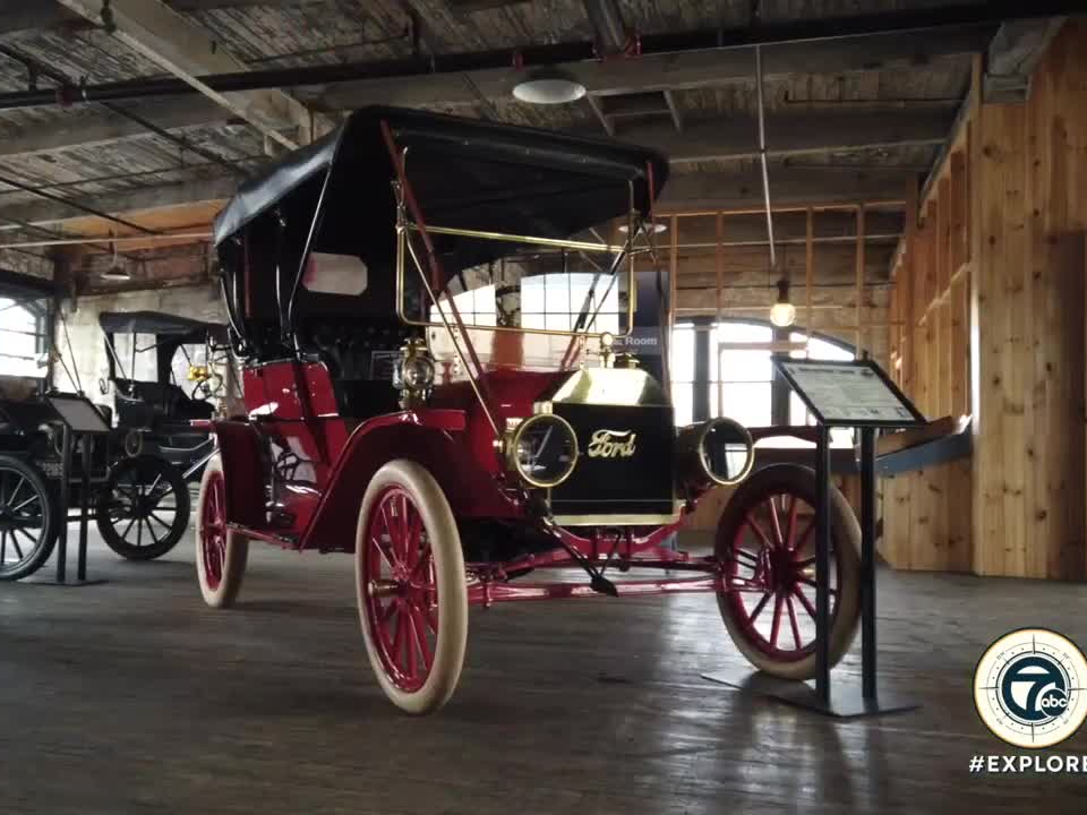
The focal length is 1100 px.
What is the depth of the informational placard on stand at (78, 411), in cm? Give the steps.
Edges: (45, 396), (110, 431)
Actual span ≈ 39.3 cm
Span in the image = √((110 − 45)² + (431 − 396)²) = 74 px
Distance from the camera = focal length × actual span / span in the image = 1100 × 39.3 / 74 = 584.2 cm
